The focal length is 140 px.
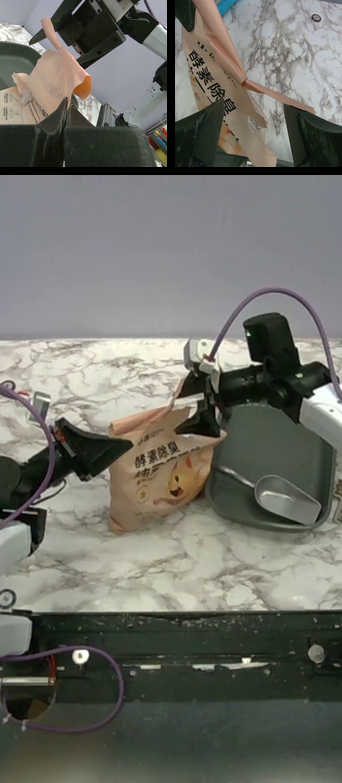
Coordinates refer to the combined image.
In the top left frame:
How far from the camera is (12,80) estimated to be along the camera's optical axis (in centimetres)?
45.9

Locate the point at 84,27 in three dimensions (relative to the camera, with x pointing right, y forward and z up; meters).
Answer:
(0.002, 0.248, 0.101)

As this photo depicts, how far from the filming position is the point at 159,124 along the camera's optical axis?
83.1cm

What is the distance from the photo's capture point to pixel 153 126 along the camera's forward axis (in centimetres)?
84.7

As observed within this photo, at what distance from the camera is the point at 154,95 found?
1.576ft

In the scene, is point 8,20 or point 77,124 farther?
point 8,20

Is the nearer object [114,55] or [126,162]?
[126,162]

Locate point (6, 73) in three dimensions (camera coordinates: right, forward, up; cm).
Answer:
(-27.1, 46.2, 3.6)

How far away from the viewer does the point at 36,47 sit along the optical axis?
77.1 cm

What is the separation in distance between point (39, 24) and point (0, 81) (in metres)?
0.613

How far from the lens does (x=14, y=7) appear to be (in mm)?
685

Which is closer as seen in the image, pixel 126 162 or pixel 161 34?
pixel 126 162

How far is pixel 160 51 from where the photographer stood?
361 millimetres

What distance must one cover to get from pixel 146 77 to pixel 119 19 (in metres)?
0.660

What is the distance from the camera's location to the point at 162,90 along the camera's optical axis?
1.499ft

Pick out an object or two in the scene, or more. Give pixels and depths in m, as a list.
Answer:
- box (7, 61): 0.507 m

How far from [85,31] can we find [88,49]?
0.117 ft

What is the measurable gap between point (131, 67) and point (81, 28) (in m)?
0.630
